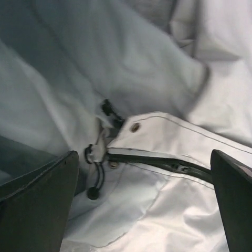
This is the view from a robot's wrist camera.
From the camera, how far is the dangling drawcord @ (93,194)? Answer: 23.2 centimetres
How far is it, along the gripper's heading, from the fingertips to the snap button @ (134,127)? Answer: 6.4 centimetres
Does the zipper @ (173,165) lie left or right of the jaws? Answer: right
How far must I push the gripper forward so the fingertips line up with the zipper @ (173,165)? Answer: 5.0 centimetres
